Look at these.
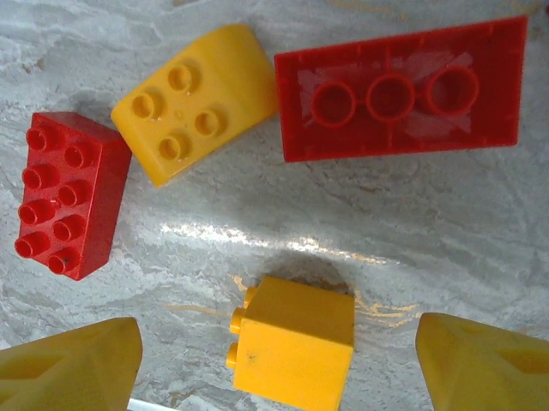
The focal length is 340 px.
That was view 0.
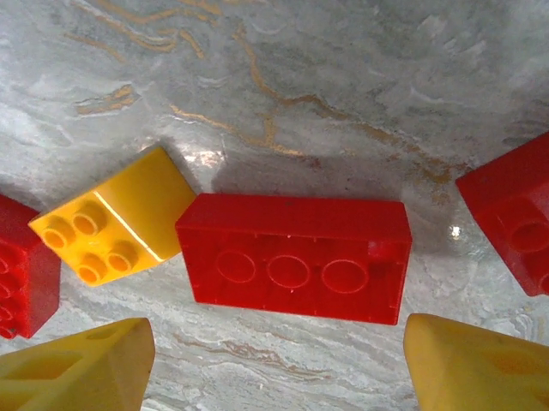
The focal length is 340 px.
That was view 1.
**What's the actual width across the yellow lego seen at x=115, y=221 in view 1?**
about 0.032 meters

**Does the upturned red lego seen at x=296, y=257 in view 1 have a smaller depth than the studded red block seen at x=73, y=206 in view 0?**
yes

